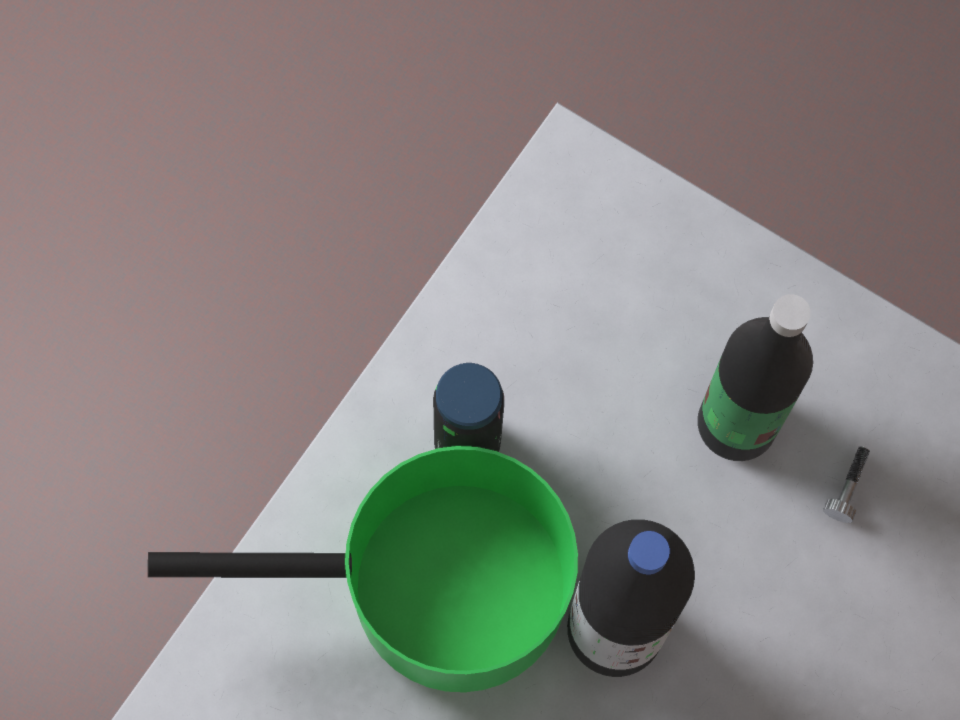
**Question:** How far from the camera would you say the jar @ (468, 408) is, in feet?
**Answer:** 5

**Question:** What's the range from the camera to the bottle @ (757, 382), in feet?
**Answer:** 5

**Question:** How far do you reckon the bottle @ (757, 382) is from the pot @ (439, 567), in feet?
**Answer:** 1

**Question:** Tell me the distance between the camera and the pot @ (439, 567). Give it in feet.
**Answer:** 6

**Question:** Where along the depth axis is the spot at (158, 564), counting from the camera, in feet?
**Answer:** 5

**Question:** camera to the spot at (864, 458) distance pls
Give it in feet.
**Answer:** 6

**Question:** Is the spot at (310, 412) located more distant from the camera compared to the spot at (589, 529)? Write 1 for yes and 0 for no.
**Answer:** 1

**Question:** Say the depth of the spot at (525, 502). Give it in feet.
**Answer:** 6

